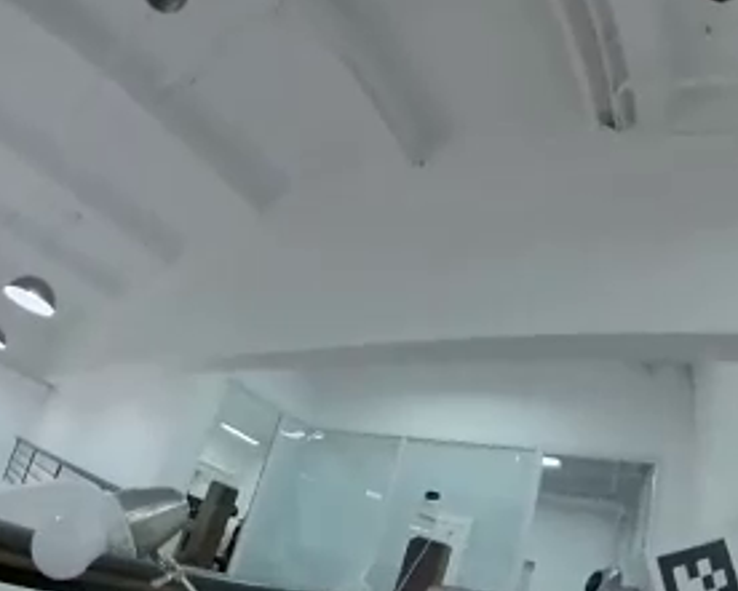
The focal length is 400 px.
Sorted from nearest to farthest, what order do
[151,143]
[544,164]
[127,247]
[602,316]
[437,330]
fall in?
[602,316] → [437,330] → [544,164] → [151,143] → [127,247]

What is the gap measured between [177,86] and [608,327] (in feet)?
9.570

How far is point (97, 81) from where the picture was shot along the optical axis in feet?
8.320

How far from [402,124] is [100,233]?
3032mm

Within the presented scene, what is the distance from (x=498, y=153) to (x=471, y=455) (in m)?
2.462

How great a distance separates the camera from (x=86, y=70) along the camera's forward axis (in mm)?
2452

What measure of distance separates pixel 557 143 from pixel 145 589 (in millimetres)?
2804

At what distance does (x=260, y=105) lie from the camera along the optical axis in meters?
2.802

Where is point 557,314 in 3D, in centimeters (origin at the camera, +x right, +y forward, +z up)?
(80.5, 179.4, -5.2)

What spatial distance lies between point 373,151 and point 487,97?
85.5 centimetres

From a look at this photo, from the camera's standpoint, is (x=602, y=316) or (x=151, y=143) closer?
(x=602, y=316)

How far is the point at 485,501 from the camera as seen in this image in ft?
10.756

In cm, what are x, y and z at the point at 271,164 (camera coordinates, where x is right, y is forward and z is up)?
(-71.0, 318.8, 104.4)

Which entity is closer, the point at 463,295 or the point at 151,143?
the point at 463,295

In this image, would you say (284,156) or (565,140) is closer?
(565,140)

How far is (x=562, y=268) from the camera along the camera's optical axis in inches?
75.47

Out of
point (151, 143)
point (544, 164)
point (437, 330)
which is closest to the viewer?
point (437, 330)

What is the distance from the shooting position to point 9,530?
29.7 centimetres

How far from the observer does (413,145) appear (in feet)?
9.172

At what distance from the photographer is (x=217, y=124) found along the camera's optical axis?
2920 millimetres

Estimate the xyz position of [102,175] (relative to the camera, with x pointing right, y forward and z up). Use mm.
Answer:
(-2229, 3160, 1214)

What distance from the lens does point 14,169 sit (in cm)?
296.6

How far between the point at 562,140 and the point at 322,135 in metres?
1.521
